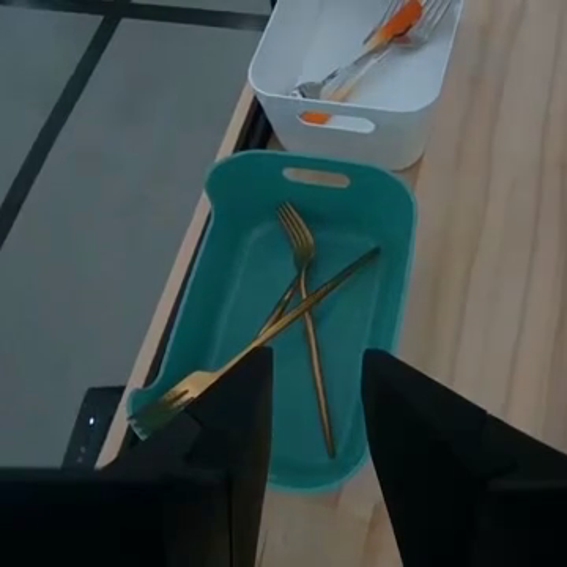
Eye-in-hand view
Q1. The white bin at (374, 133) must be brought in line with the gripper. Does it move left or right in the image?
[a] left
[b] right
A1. a

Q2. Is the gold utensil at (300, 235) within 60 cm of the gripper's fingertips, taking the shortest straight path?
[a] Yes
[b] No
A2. a

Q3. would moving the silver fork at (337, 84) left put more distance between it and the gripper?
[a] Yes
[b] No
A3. b

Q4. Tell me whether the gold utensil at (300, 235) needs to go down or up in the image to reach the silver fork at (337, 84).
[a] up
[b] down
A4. a

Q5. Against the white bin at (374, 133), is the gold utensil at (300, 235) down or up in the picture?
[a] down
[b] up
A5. a

